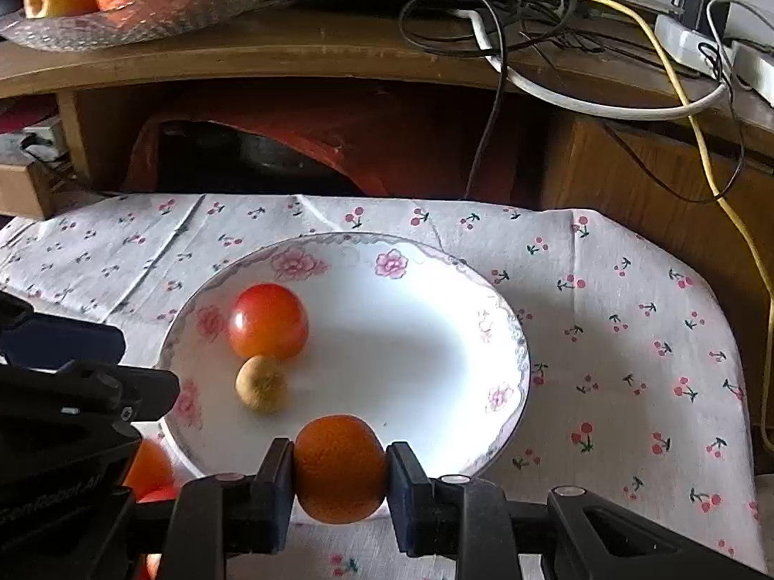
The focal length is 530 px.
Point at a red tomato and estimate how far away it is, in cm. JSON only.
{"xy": [267, 320], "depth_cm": 26.3}
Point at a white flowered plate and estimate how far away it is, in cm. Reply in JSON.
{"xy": [417, 348], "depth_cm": 28.7}
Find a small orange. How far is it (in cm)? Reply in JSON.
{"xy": [338, 454], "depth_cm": 13.0}
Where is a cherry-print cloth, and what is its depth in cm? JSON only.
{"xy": [634, 409], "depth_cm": 25.5}
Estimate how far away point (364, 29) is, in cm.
33.1
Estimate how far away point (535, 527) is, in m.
0.086
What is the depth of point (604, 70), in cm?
28.9
